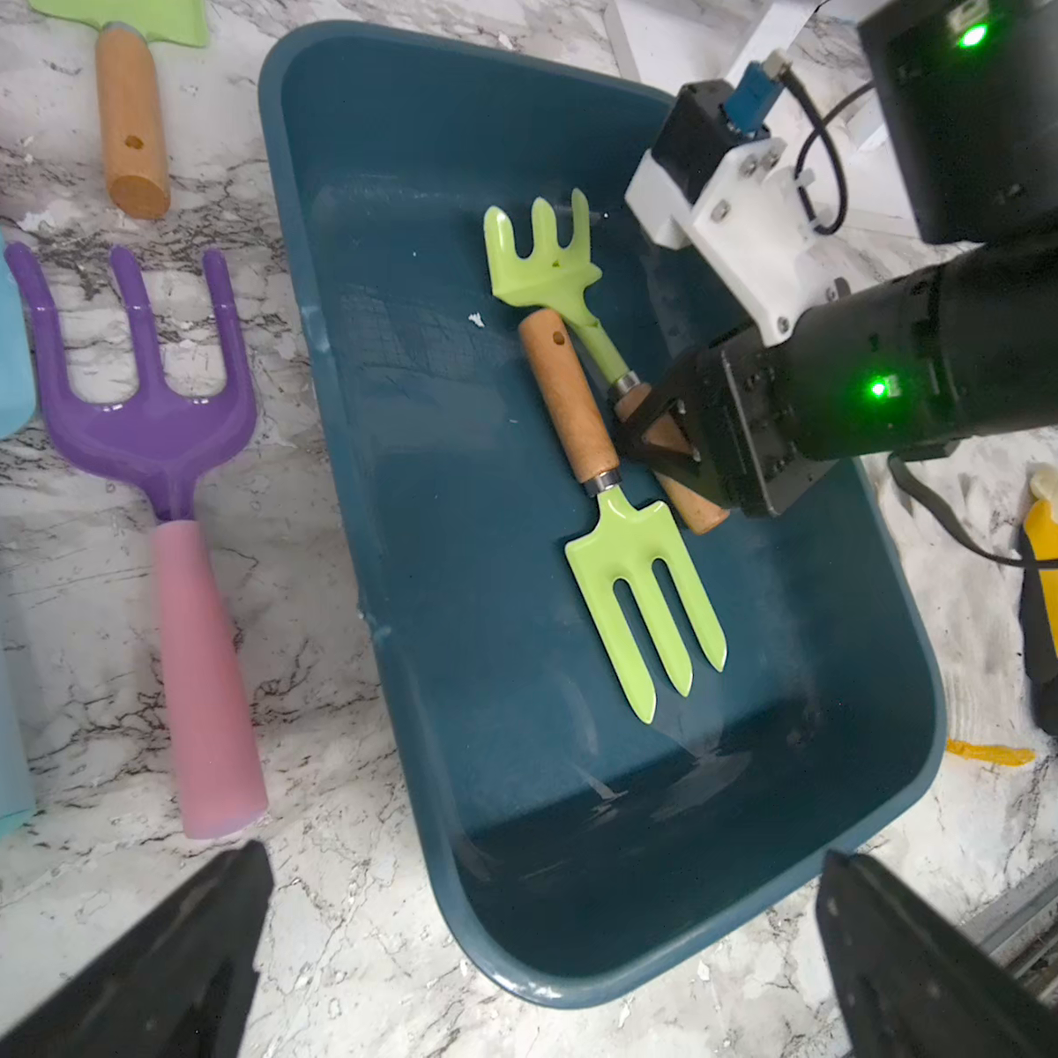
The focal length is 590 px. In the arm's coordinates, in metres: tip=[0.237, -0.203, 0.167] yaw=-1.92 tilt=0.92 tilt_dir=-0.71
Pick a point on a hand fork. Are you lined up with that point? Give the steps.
Hand fork: pixel (624, 540)
Going straight down, the gripper lands at: (418, 837)
Offset right in the image: about 0.112 m
Offset up in the image: about 0.121 m
Image right, in the arm's axes = (cos(yaw), sin(yaw)) = (cos(-1.92), sin(-1.92)) = (-0.342, -0.940)
Image up, in the arm's axes = (-sin(yaw), cos(yaw)) = (0.940, -0.342)
Move = offset right * image right + offset up * image up = 0.112 * (-0.342, -0.940) + 0.121 * (0.940, -0.342) = (0.075, -0.147) m
Goal = tip + move = (0.237, -0.203) + (0.075, -0.147) = (0.312, -0.350) m
Distance to move = sqrt(0.075^2 + (-0.147)^2) = 0.165 m
Lined up (within 0.02 m)? 0.165 >= 0.02, so no
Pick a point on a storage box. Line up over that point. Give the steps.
Storage box: pixel (436, 568)
Going straight down, the gripper lands at: (418, 837)
Offset right in the image: about 0.018 m
Offset up in the image: about 0.097 m
Image right, in the arm's axes = (cos(yaw), sin(yaw)) = (cos(-1.92), sin(-1.92)) = (-0.342, -0.940)
Image up, in the arm's axes = (-sin(yaw), cos(yaw)) = (0.940, -0.342)
Move = offset right * image right + offset up * image up = 0.018 * (-0.342, -0.940) + 0.097 * (0.940, -0.342) = (0.085, -0.050) m
Goal = tip + move = (0.237, -0.203) + (0.085, -0.050) = (0.322, -0.253) m
Distance to move = sqrt(0.085^2 + (-0.050)^2) = 0.099 m
Lined up already (within 0.02 m)? 0.099 >= 0.02, so no
